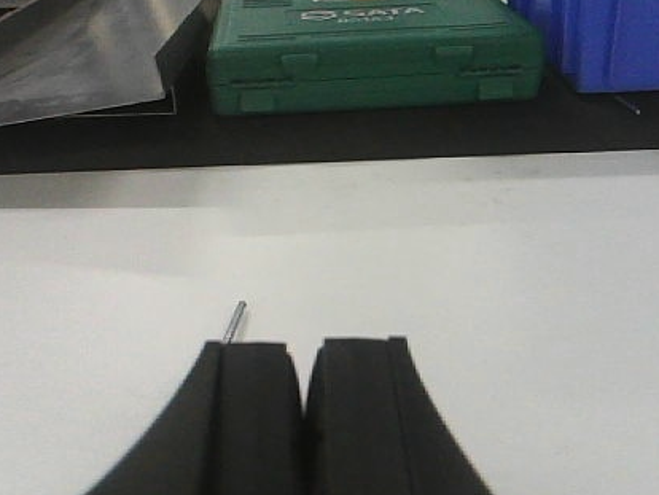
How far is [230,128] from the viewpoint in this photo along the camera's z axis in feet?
2.63

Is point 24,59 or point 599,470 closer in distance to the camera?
point 599,470

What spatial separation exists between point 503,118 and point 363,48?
0.528 feet

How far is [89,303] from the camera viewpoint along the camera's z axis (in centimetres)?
56.4

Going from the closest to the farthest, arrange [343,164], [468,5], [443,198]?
1. [443,198]
2. [343,164]
3. [468,5]

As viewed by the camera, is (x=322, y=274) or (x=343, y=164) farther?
(x=343, y=164)

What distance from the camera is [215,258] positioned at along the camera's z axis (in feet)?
2.03

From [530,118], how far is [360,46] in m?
0.19

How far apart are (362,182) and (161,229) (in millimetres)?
196

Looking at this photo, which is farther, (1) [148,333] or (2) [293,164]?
(2) [293,164]

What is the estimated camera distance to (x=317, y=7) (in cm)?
92.5

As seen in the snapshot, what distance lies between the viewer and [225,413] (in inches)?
3.84

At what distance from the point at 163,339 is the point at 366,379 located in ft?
1.43

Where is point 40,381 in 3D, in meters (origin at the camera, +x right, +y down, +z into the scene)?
(-0.177, 0.082, 0.487)

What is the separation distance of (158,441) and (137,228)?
597 millimetres

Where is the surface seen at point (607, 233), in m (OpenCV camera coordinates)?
(0.222, -0.012, 0.639)

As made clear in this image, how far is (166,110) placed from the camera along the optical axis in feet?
2.61

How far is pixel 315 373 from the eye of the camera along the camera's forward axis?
0.10 m

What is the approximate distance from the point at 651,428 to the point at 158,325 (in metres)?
0.31

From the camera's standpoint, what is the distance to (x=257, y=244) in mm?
640

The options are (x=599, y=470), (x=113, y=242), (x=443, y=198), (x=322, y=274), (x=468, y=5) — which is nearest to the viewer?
(x=599, y=470)

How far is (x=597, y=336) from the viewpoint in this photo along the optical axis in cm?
51.5

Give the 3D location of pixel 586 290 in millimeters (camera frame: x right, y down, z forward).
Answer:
(180, 29, 563)
